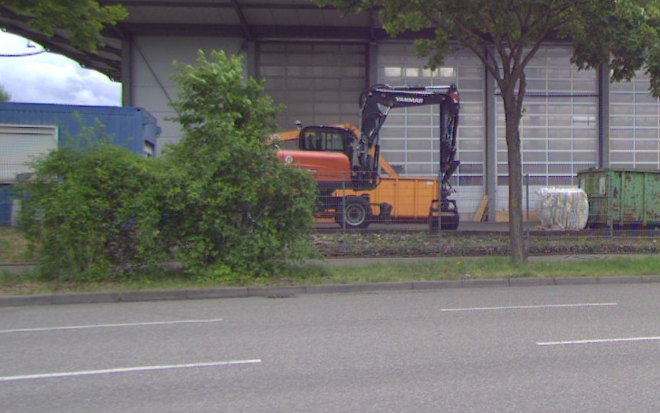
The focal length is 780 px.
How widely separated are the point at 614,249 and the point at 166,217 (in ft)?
33.0

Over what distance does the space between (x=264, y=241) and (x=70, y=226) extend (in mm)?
3305

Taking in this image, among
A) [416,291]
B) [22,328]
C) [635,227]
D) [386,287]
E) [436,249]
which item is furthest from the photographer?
[635,227]

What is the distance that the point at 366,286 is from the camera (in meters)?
14.3

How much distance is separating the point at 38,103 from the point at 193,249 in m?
8.49

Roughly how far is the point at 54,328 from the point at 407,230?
1262 centimetres

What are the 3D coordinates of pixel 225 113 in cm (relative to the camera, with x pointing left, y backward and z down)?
(187, -1525, -167)

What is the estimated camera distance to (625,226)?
22.0 m

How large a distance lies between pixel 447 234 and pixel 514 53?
6.55 metres

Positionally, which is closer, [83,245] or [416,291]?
[416,291]

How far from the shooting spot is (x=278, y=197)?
1556 centimetres

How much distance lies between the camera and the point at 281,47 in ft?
111

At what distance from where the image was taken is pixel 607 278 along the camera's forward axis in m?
15.1

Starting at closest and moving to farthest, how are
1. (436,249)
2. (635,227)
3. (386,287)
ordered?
(386,287), (436,249), (635,227)

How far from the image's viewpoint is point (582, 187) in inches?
931

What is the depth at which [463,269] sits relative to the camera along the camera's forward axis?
1536 centimetres

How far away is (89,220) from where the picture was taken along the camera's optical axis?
1460 cm

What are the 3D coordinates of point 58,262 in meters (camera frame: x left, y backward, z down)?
(4.68, -14.95, 0.97)

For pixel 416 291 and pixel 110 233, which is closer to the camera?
pixel 416 291

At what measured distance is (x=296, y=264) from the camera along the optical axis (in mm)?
15527

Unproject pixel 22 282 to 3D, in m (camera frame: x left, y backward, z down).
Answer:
(4.88, -13.89, 1.20)

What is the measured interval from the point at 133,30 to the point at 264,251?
21291mm
